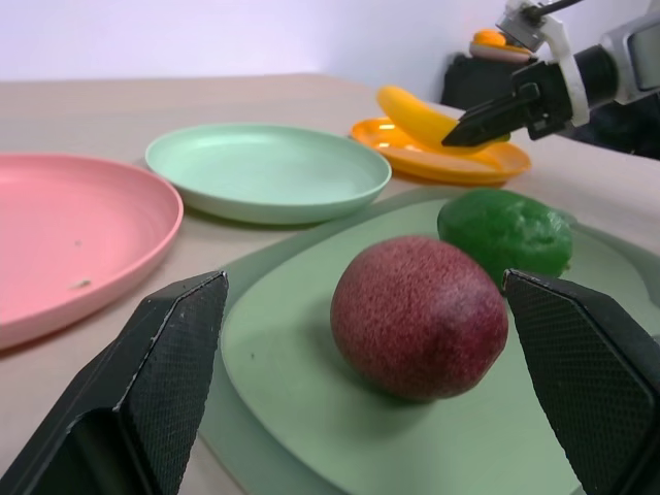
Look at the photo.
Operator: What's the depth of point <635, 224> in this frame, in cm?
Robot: 34.7
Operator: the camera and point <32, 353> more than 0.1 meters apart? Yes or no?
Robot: yes
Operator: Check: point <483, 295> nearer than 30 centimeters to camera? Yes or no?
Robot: yes
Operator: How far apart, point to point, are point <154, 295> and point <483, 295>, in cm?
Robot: 10.6
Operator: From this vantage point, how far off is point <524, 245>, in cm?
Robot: 20.8
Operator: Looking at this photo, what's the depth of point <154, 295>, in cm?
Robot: 7.9
